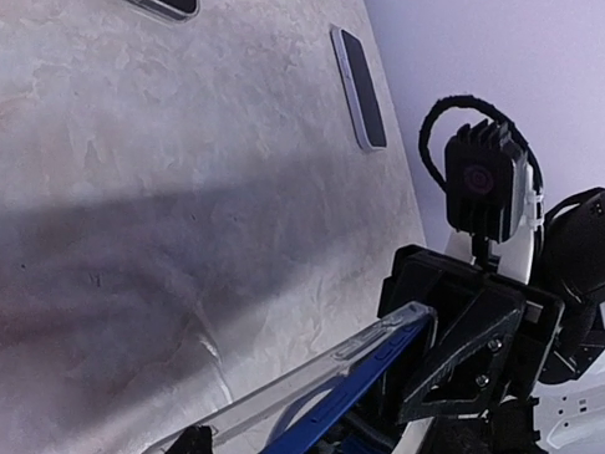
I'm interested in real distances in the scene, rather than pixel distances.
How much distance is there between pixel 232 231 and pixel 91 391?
13.2 centimetres

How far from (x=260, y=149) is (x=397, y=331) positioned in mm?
186

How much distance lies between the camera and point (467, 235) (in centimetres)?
22.7

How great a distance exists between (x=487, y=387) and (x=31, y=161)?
0.763 feet

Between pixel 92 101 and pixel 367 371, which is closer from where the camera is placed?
pixel 367 371

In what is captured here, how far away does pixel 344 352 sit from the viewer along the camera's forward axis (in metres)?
0.15

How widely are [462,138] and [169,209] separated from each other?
0.491 feet

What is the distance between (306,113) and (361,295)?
6.96 inches

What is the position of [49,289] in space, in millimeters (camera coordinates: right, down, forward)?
(-102, 25, 157)

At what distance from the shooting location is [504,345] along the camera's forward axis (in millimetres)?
194

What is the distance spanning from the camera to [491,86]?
643 millimetres

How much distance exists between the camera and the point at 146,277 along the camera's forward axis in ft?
0.67

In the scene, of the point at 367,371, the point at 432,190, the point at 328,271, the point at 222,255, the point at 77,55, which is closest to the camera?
the point at 367,371

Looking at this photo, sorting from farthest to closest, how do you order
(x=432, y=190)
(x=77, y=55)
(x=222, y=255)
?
(x=432, y=190)
(x=222, y=255)
(x=77, y=55)

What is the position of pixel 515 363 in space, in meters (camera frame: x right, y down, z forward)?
(0.109, 0.071, 0.201)

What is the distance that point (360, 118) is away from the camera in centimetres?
47.6

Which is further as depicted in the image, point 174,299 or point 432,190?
point 432,190

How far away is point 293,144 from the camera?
354 mm

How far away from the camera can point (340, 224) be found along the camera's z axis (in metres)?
0.40

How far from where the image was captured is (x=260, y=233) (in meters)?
0.29

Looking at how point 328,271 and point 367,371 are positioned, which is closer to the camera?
point 367,371

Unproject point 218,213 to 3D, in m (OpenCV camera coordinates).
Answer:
(-0.050, -0.008, 0.259)

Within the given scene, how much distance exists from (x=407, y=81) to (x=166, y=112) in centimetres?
56.9
